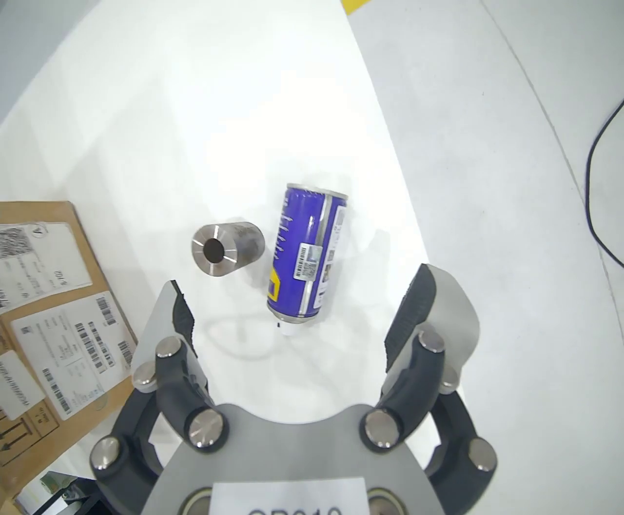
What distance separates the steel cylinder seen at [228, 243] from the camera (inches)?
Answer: Approximately 6.5 inches
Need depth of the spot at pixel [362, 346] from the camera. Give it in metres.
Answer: Approximately 0.213 metres
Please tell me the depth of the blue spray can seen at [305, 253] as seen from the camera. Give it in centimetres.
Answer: Approximately 15.9 centimetres
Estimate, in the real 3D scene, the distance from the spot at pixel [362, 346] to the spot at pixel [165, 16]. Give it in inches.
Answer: Approximately 13.5 inches
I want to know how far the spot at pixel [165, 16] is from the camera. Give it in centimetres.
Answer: Approximately 18.9 centimetres
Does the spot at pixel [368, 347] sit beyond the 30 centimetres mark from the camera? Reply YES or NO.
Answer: NO
